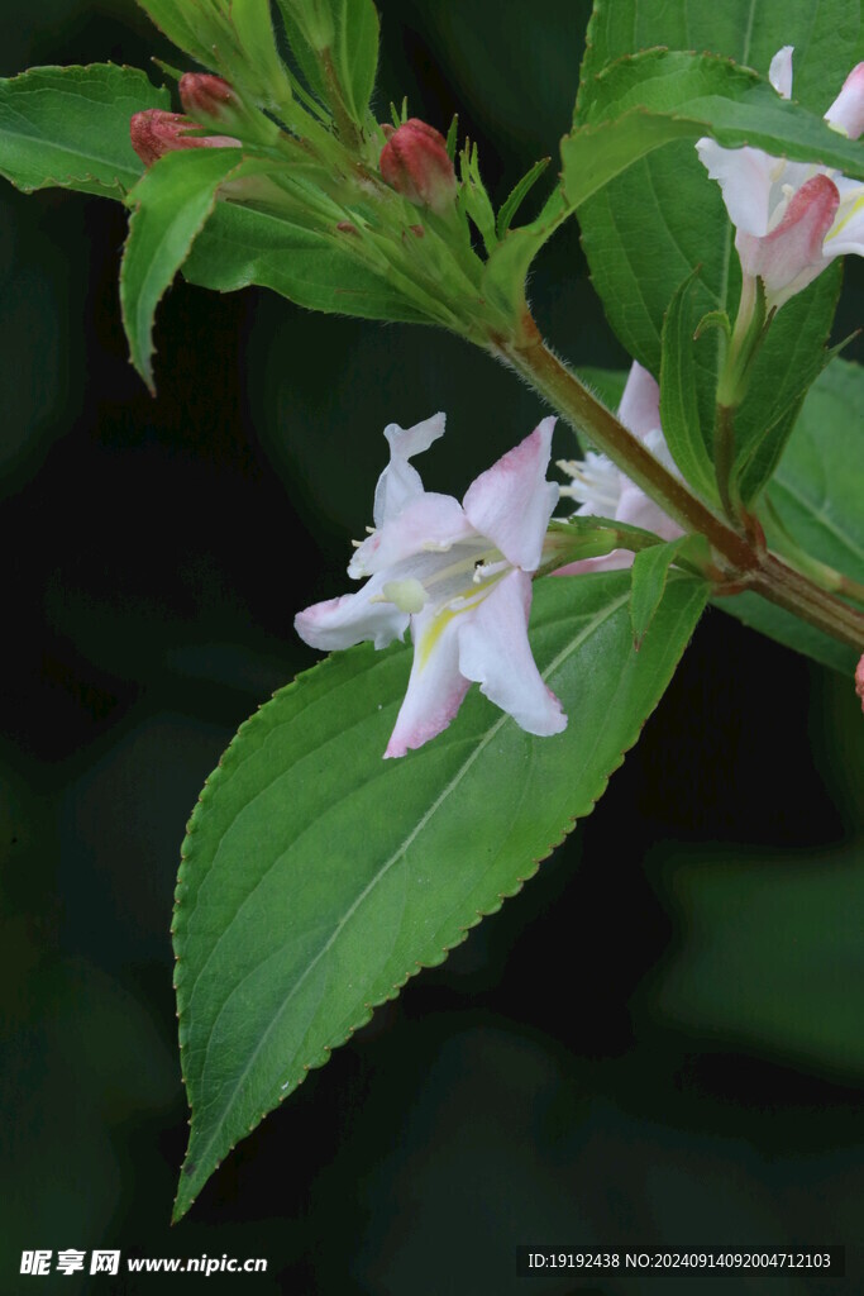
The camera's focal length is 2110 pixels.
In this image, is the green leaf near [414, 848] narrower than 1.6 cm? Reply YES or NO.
NO
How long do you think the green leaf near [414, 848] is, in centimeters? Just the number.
8
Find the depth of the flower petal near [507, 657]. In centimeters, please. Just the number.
19
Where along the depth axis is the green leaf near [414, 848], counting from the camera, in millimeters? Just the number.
215
